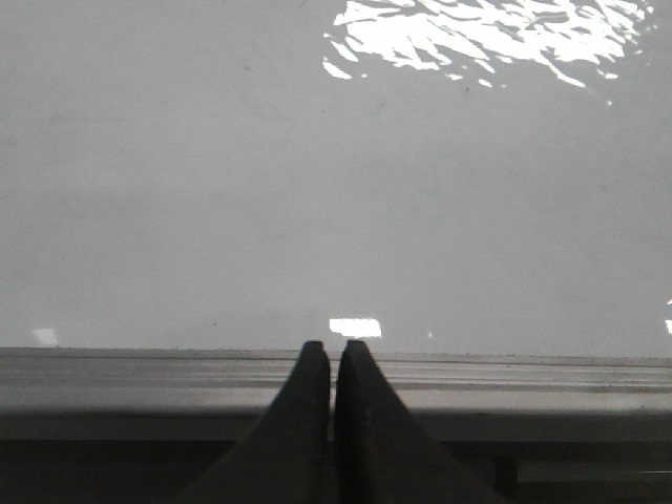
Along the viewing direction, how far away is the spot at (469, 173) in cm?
18.8 cm.

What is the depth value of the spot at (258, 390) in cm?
16.4 cm.

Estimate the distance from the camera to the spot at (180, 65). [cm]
17.9 cm.

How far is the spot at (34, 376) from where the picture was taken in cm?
15.9 cm.

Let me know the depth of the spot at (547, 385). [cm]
17.4 cm.

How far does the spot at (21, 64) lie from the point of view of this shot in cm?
17.4 cm.

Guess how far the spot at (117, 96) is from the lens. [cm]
17.6 cm.

